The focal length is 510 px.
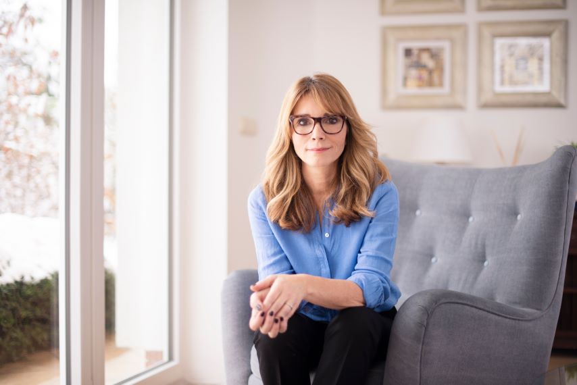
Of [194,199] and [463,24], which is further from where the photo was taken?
[463,24]

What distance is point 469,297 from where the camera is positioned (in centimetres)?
126

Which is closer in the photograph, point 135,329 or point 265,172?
point 265,172

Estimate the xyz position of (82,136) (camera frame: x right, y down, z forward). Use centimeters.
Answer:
(-68, -19, 170)

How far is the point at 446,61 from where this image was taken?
10.2 feet

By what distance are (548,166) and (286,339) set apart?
3.06 ft

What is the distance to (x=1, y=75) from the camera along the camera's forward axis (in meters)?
1.44

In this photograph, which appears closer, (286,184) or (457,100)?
(286,184)

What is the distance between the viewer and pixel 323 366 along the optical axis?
1.15 meters

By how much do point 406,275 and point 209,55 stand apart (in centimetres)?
138

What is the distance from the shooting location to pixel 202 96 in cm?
245

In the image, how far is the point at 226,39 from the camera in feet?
8.00

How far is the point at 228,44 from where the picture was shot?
2.45m

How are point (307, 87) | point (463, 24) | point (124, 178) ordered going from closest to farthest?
point (307, 87)
point (124, 178)
point (463, 24)

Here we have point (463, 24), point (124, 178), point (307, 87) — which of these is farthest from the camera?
point (463, 24)

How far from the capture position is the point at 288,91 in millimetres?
1453

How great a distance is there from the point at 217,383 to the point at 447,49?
2.29 meters

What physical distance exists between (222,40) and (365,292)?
1.62 metres

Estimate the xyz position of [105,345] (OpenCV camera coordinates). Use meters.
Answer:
(-0.69, 0.57, 1.92)

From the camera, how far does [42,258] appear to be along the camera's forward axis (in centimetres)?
161

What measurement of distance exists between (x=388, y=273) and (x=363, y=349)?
0.87 feet

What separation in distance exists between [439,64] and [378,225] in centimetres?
206

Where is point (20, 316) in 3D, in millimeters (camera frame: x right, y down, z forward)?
(-797, 369, 1521)
